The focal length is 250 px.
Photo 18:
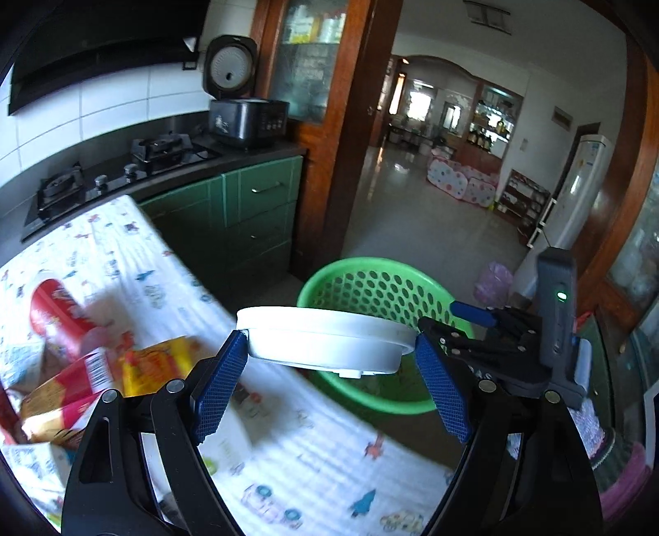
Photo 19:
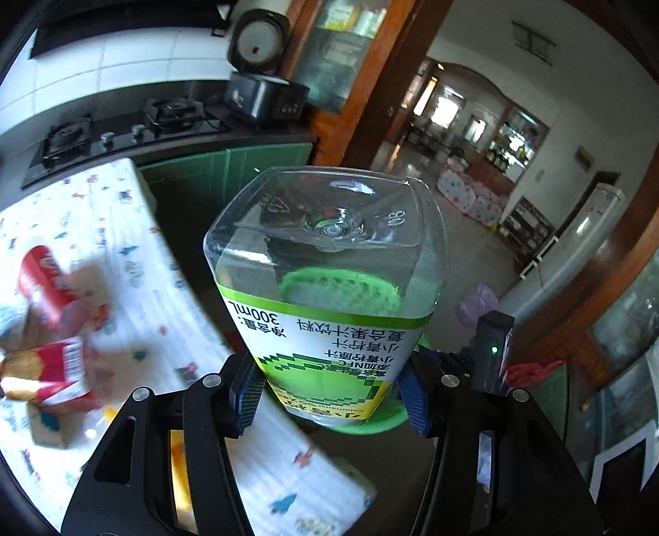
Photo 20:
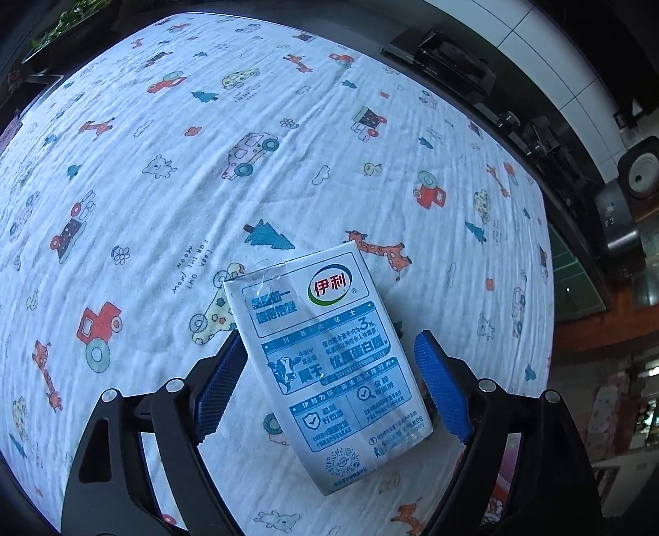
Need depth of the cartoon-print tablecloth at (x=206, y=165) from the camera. Approximately 154 mm.
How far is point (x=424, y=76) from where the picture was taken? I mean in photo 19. Approximately 3779 mm.
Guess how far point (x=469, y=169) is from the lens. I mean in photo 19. Approximately 3919 mm.
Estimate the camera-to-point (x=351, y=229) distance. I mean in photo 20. Approximately 171 mm.
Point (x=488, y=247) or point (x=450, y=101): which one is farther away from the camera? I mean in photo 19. Point (x=450, y=101).
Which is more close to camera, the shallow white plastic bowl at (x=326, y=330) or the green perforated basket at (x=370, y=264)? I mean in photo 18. The shallow white plastic bowl.
